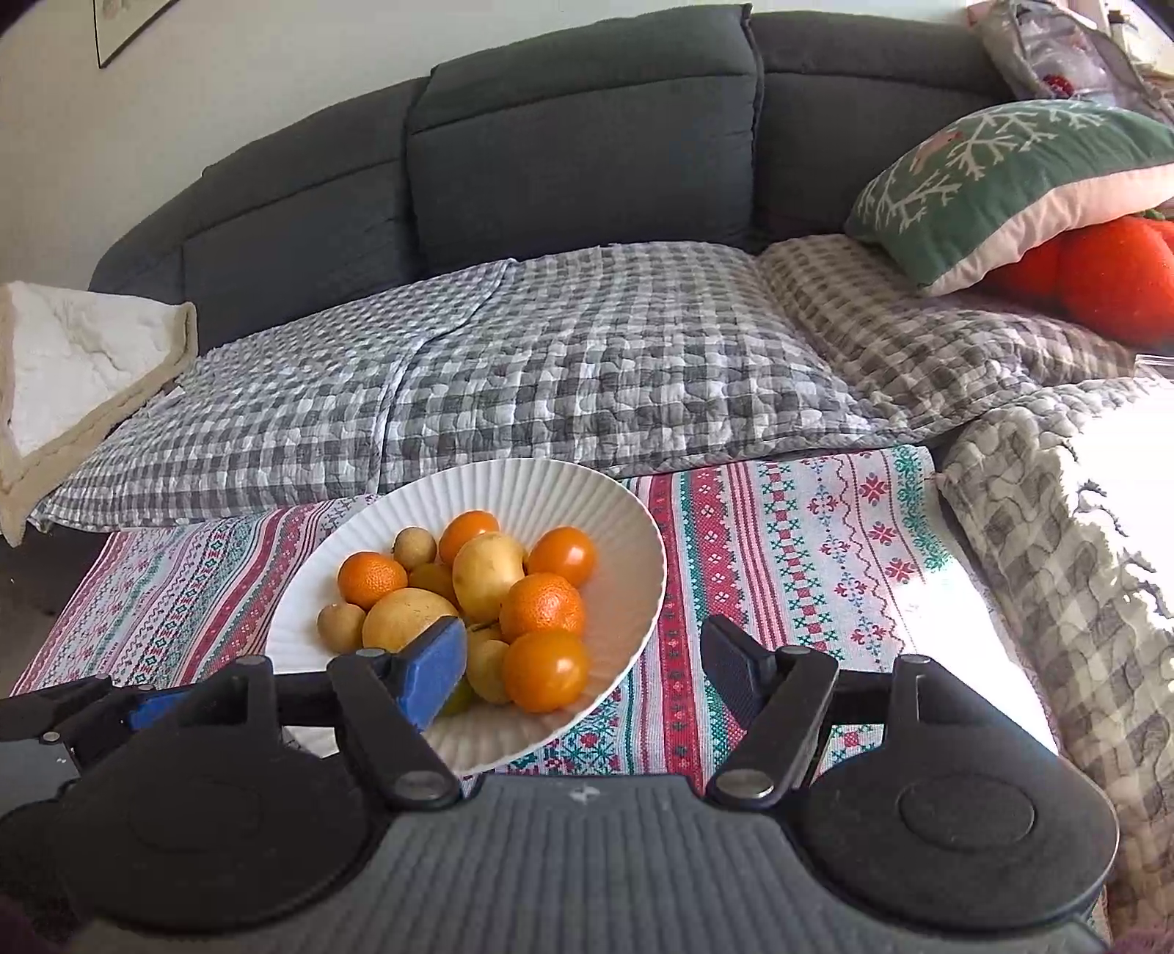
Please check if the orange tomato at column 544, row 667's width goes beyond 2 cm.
Yes.
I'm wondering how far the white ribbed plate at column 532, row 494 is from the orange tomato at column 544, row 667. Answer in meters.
Around 0.141 m, point to point.
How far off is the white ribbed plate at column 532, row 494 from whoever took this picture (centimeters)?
About 31.9 cm.
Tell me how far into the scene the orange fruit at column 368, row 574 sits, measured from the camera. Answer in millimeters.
Depth: 265 mm.
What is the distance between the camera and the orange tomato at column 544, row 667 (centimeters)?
About 19.4 cm from the camera.
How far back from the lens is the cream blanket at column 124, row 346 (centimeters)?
Estimated at 86.0 cm.
